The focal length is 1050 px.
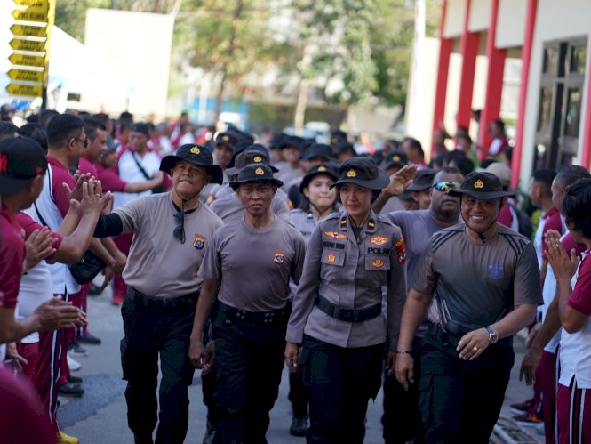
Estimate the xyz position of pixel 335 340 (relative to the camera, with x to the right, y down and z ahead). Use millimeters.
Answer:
(253, 748, 6678)

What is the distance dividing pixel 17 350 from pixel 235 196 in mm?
2946

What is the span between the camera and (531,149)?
1739 cm

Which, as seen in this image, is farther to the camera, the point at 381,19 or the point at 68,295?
the point at 381,19

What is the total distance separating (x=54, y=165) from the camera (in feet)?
24.0

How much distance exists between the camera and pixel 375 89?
4865 cm

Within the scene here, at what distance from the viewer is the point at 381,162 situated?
12.3 meters

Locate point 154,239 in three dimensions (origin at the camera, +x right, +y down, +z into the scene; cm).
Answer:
(-95, 12, 708)

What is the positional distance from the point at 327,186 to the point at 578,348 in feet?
10.7

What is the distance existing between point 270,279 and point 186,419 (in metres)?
1.07

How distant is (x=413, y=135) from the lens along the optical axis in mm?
26413

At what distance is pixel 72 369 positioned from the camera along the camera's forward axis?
32.6ft

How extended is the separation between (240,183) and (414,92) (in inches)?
749

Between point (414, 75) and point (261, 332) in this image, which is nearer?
point (261, 332)

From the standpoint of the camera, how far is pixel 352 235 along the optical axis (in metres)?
6.79

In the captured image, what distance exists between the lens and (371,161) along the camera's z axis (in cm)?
699

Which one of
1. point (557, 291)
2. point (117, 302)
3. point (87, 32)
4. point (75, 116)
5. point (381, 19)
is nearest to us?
point (557, 291)

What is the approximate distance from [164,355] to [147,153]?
8.35 m

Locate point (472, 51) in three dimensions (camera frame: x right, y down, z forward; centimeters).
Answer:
(386, -372, 2303)

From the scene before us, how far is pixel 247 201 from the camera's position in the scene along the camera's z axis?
23.2ft

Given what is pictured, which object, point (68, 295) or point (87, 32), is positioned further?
point (87, 32)

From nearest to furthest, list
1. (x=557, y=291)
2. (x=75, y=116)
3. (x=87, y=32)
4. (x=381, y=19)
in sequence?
(x=557, y=291)
(x=75, y=116)
(x=87, y=32)
(x=381, y=19)

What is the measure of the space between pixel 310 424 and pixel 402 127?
196ft
